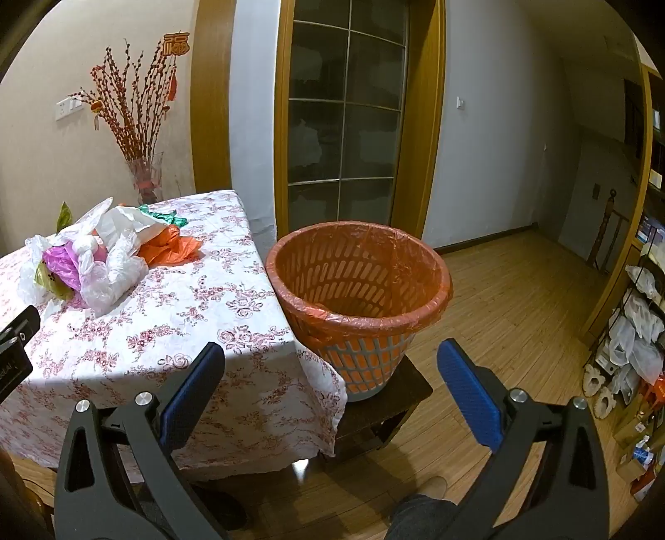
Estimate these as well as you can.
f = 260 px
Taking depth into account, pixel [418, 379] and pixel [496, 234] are 256.2 cm apart.
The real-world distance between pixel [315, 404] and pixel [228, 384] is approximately 11.7 cm.
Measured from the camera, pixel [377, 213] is 189.0 cm away.
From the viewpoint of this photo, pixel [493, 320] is 134.8 cm away.
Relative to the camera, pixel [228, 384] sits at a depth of 23.0 cm.
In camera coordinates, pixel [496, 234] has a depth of 240.4 cm.
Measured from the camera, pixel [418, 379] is 52.5 cm away.
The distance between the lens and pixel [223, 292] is 29.4 cm.
